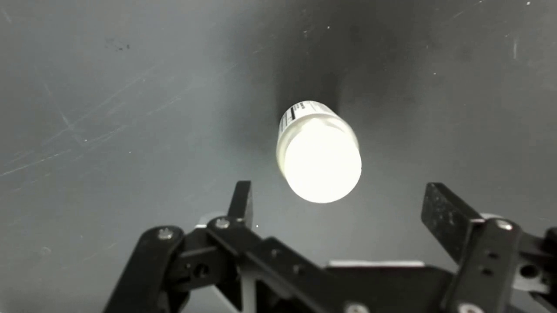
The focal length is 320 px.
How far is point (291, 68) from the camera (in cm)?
25.8
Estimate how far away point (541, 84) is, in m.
0.262
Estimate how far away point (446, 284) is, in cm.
8.8
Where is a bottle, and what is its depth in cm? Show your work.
Location: (318, 149)
Edge pixels: (277, 161), (357, 141)
Size in the image = sqrt((357 - 277)**2 + (161 - 141)**2) = 82 px
Actual size ~ 4.6 cm
Depth = focal length * actual size / size in the image = 320 * 4.6 / 82 = 18.0 cm
